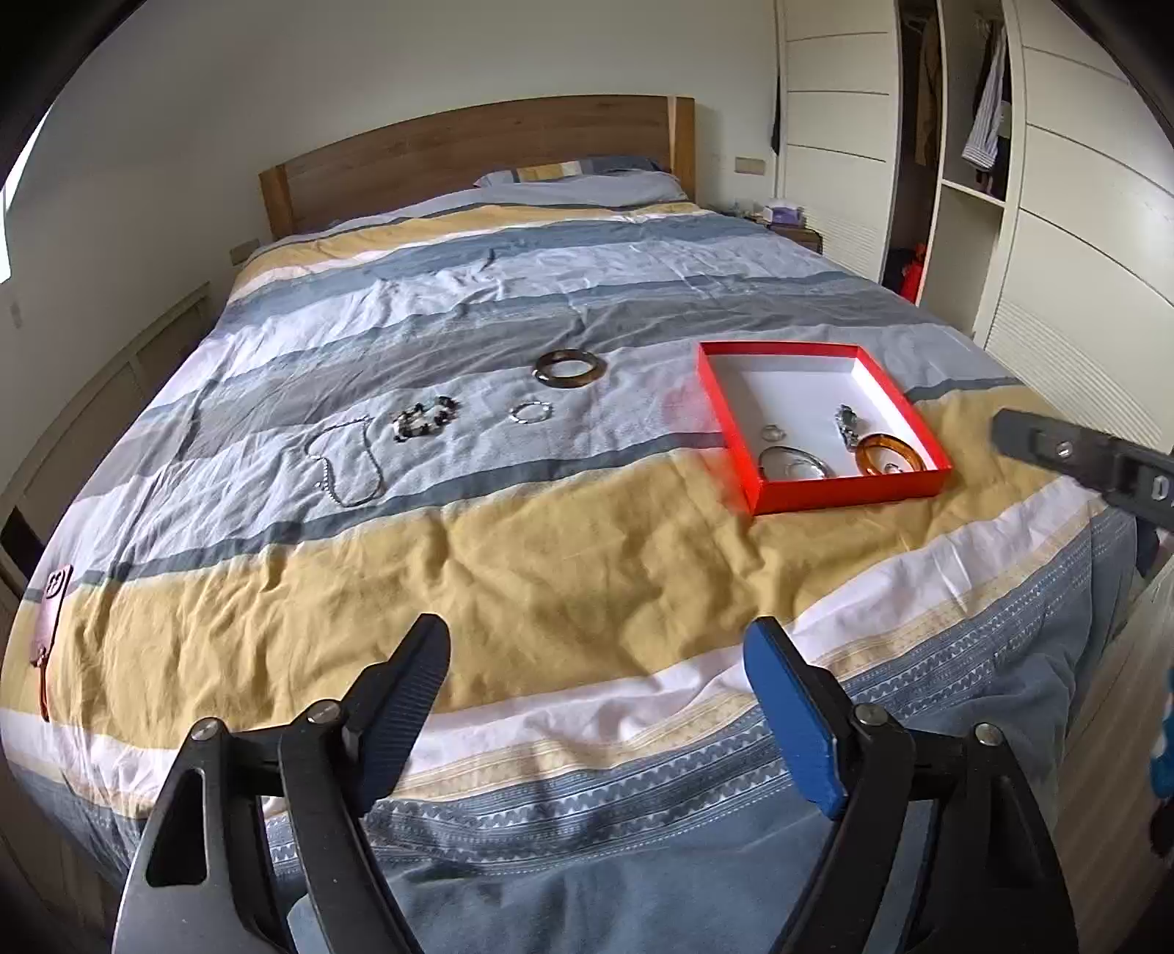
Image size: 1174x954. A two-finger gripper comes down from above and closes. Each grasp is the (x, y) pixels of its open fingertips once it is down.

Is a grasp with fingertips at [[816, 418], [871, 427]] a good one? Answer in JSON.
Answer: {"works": true}

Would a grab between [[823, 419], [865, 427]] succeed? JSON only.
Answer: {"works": true}

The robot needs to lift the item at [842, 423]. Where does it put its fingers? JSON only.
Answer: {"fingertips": [[825, 415], [864, 432]]}

